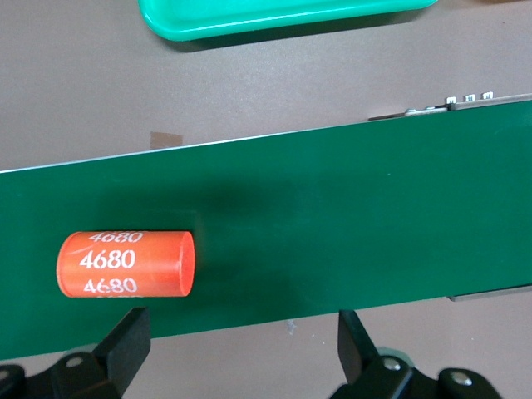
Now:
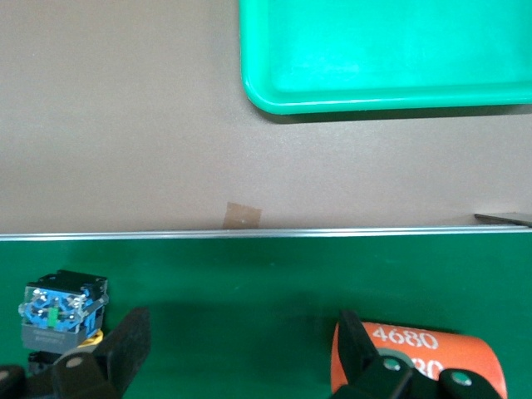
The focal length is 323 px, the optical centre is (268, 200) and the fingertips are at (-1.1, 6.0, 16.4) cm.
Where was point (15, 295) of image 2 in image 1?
out of view
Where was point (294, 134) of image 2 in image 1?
[202, 60]
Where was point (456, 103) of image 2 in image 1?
[338, 16]
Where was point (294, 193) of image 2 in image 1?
[210, 116]
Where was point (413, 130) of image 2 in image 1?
[308, 46]
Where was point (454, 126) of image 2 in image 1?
[344, 40]
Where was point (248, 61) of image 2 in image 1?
out of view
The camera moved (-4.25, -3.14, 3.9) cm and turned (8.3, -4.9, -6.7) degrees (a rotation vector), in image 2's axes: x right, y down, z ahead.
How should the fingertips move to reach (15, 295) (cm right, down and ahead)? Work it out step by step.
In image 1: out of view, so can't triangulate
Estimated depth ≈ 21.2 cm
Right of the camera ≈ -16.8 cm
Down from the camera ≈ 6.3 cm
Offset = (right, down, depth) - fingertips = (-16.8, 6.3, 21.2) - (-1.1, 6.0, 16.4) = (-15.7, 0.3, 4.8) cm
Would the fingertips close on that exact spot? no
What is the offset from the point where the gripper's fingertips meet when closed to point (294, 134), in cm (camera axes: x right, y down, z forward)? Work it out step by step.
In image 1: (202, 60)
Lens distortion: small
Without the rotation = (202, 60) rotated by (-8.3, 4.9, 6.7) degrees = (246, 109)
Parallax in x = 246 - 294 = -48 px
Pixels from centre = 246 - 268 = -22 px
Depth = (focal length · move right - pixels from centre · move ahead) / parallax = (323 · (-4.25) - (-22) · 3.9) / (-48) = (-1372.75 - (-85.8)) / (-48) = -1286.95 / (-48) = 26.8 cm
Right of the camera = (x - centre x) · depth / focal length = (294 - 268) · 26.8 / 323 = 2.2 cm
Down from the camera = (y - centre y) · depth / focal length = (134 - 200) · 26.8 / 323 = -5.5 cm
Offset = (right, down, depth) - fingertips = (2.2, -5.5, 26.8) - (-1.1, 6.0, 16.4) = (3.3, -11.5, 10.4) cm
Would the fingertips close on that exact spot? no
